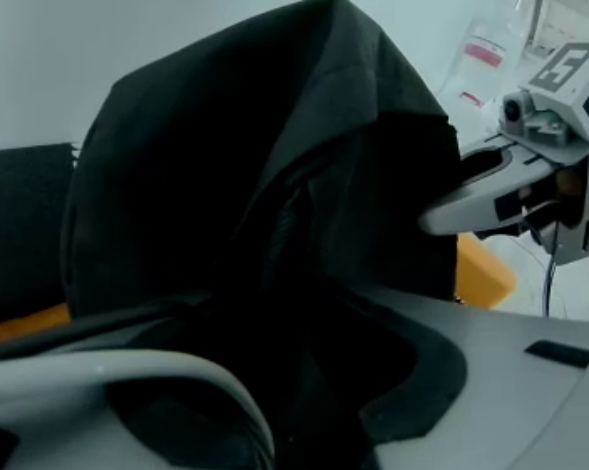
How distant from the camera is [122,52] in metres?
0.220

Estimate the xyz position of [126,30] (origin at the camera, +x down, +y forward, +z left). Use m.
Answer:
(-0.236, 0.200, 0.209)

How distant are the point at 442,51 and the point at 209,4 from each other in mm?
1030

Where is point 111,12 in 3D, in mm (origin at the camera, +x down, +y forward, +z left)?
(-243, 172, 217)

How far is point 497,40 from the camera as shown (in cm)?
73.8

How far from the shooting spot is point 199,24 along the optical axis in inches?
9.85

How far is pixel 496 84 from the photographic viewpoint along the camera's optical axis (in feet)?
2.838

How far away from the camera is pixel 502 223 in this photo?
0.482 ft

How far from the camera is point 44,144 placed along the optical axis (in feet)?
0.773

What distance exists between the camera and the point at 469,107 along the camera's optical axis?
0.979 meters

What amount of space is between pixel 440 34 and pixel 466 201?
999mm

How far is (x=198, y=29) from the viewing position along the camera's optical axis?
10.04 inches

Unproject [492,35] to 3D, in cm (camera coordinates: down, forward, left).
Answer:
(-80.7, 74.2, -93.4)

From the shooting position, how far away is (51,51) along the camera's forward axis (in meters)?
0.161
